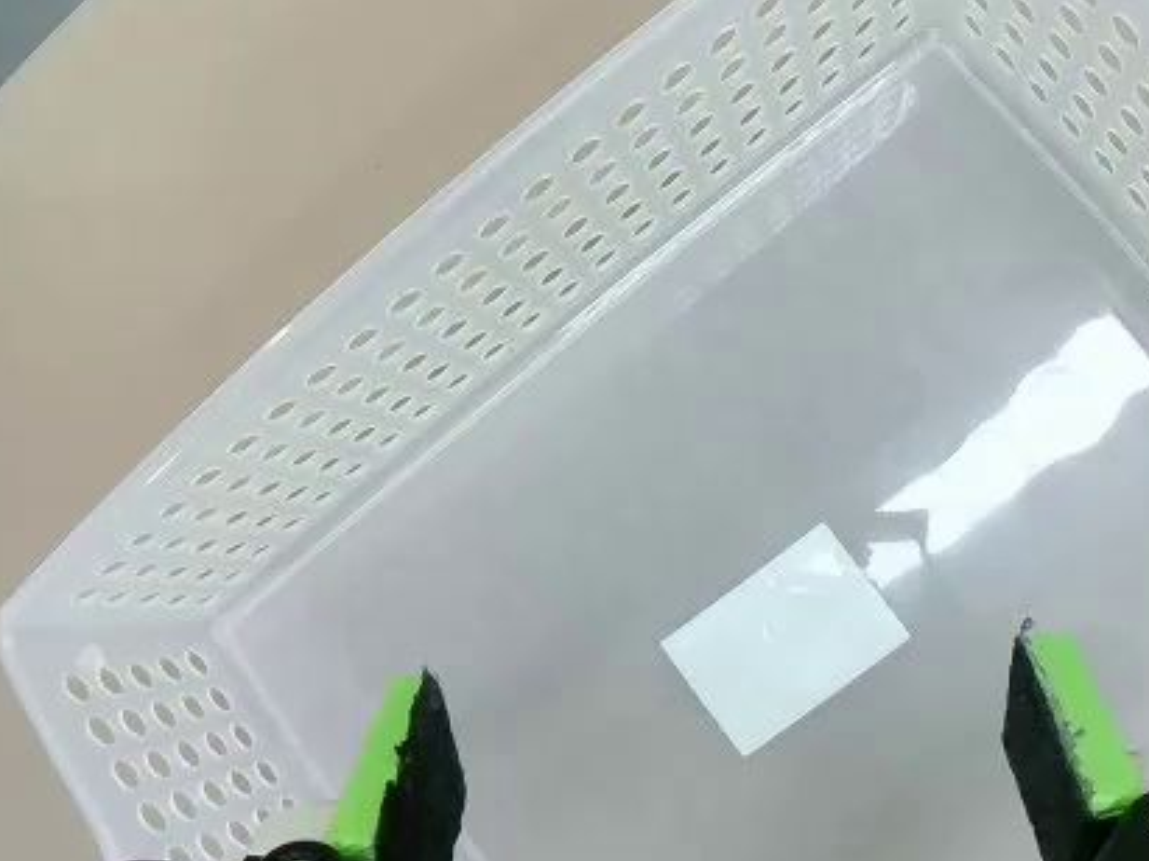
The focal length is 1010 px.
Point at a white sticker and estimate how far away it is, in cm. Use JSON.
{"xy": [781, 647], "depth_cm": 24.1}
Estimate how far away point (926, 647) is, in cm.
23.5
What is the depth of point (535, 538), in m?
0.254
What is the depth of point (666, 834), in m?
0.238
